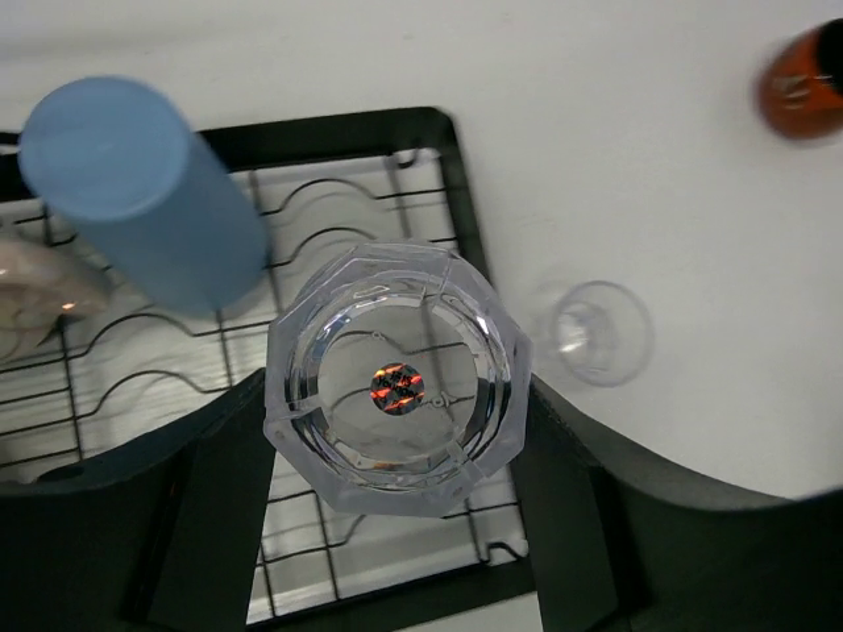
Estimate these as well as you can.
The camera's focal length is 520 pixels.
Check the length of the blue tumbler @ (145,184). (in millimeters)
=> Approximately 141 mm
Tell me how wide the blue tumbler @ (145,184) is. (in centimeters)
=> Approximately 6.2 cm
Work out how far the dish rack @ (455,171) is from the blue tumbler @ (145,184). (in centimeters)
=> Approximately 18.8 cm
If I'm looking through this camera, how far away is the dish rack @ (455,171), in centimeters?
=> Approximately 32.6 cm
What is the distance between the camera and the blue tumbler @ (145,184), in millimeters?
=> Approximately 193 mm
